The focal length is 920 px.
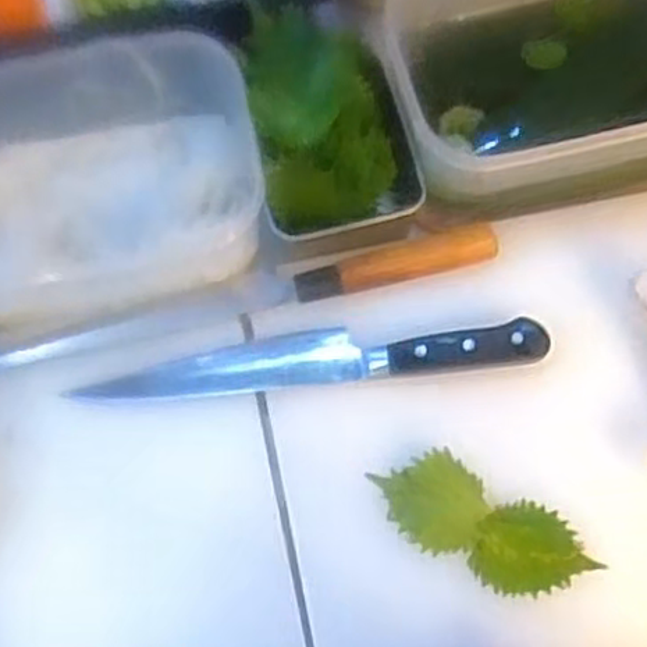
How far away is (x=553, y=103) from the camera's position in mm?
710

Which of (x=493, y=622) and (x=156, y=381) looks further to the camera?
(x=156, y=381)

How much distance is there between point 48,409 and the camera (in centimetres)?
62.0

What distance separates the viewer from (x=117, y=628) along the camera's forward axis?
0.625m

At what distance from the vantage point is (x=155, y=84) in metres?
0.651

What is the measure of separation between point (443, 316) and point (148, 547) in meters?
0.256

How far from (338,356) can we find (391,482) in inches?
3.57

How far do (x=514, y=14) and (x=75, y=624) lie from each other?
538 millimetres

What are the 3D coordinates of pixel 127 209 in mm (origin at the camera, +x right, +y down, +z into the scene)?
(-143, -83, 675)

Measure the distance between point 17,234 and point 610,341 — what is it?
41.7 cm

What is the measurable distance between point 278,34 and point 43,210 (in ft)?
0.700

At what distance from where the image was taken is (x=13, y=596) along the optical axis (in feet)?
2.003

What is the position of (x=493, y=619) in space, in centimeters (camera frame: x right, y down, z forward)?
(10.4, 18.2, 56.7)

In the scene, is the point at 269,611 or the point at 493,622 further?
the point at 269,611

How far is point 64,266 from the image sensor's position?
63.6 cm

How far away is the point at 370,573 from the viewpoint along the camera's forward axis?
22.90 inches

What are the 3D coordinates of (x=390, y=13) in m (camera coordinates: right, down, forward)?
(0.046, -0.215, 0.642)

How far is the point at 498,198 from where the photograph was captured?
0.638 metres

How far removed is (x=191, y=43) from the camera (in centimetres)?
62.8

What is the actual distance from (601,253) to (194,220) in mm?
285

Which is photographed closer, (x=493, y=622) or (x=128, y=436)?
(x=493, y=622)
